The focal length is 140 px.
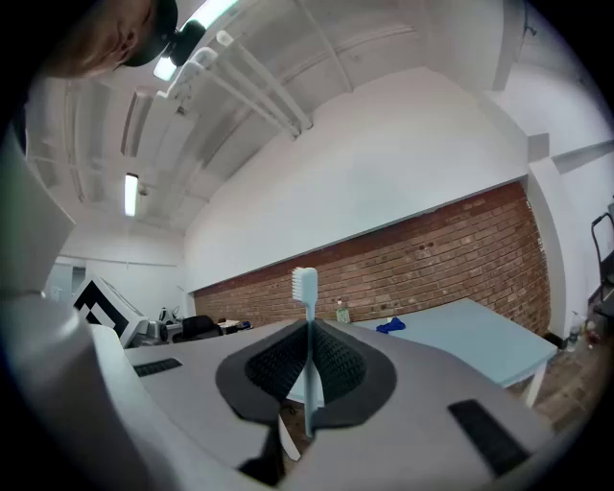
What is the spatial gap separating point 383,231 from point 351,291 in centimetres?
54.7

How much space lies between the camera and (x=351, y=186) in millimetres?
1100

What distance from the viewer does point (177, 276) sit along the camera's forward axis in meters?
2.802

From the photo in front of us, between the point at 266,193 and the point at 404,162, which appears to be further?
the point at 266,193

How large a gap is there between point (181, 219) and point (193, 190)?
114.3 centimetres

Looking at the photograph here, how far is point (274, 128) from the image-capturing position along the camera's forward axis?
159.2 centimetres

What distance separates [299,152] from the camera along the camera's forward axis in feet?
4.678

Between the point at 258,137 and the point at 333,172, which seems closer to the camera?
the point at 333,172

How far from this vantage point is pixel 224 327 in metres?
1.388

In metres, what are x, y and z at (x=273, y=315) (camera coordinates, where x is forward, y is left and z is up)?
(1.534, 0.407, -0.764)

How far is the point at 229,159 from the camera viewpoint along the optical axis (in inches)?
73.27

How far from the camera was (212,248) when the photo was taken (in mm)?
2175

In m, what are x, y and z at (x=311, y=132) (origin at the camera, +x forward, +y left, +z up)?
(1.387, -0.016, 1.293)

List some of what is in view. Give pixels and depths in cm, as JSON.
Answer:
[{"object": "pale toothbrush", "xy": [305, 286], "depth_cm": 10.5}]

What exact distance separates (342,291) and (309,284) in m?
1.174

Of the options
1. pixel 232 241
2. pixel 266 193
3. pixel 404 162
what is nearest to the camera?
pixel 404 162

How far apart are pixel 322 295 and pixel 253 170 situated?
1.846 m

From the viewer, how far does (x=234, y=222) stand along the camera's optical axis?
188.1 cm
